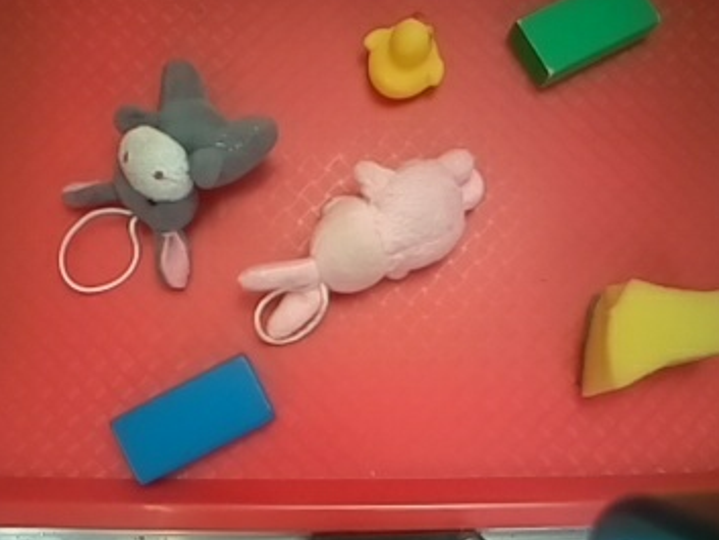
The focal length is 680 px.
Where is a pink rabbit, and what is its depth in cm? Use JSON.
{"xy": [383, 237], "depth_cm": 25.4}
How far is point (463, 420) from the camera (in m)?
0.28
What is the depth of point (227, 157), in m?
0.25
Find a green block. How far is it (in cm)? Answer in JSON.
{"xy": [587, 29], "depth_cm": 28.1}
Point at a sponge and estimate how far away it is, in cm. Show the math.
Pixel: (656, 337)
Opposite edges: (638, 279), (667, 368)
Apparent size = √((667 − 638)² + (368 − 279)²) = 94 px
True size ≈ 3.7 cm
Distance from the camera = focal length × true size ÷ apparent size = 680 × 3.7 ÷ 94 = 26.8 cm
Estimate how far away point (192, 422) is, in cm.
26.0
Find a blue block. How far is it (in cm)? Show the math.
Pixel: (192, 420)
Opposite edges: (125, 455), (261, 385)
Apparent size = √((261 − 125)² + (455 − 385)²) = 153 px
True size ≈ 5.9 cm
Distance from the camera = focal length × true size ÷ apparent size = 680 × 5.9 ÷ 153 = 26.2 cm
